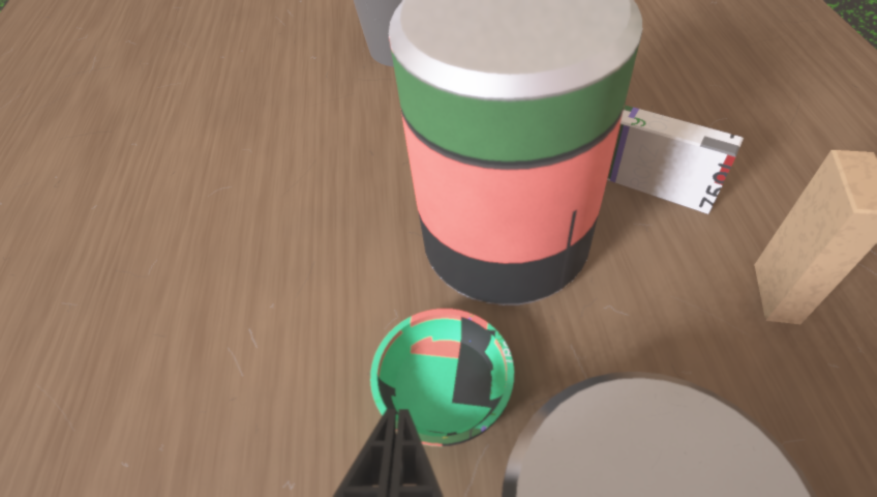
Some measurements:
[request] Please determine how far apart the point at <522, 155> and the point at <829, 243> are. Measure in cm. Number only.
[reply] 10
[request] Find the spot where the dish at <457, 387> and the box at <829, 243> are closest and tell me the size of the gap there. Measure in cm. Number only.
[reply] 10
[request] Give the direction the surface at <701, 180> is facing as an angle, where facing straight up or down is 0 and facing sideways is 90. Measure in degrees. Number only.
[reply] 90
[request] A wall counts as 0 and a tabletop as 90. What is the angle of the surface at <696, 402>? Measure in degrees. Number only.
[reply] 90
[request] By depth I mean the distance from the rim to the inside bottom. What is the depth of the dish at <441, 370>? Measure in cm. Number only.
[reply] 1
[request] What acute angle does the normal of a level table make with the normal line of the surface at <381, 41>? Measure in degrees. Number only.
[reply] 84
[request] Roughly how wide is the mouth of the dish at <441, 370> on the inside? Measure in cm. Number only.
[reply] 5
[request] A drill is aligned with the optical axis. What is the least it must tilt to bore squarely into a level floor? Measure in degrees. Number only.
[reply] 37
